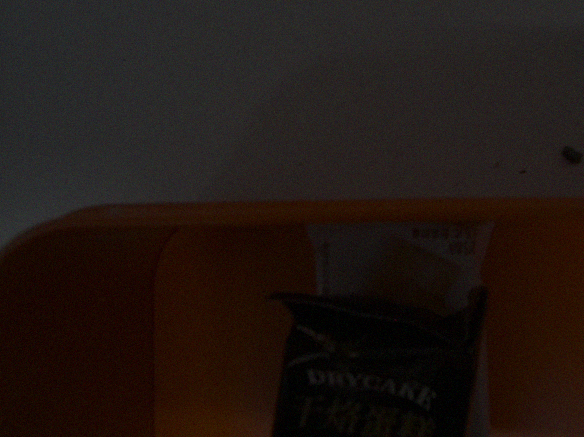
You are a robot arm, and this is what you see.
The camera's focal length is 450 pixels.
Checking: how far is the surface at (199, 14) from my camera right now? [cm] It's 13.9 cm away.
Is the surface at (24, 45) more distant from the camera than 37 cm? No.
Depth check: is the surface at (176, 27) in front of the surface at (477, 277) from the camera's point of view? No.
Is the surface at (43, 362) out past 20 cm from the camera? No.
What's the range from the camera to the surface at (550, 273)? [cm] Depth: 11.0 cm.
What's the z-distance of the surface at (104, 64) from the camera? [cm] Close to 14.8 cm.
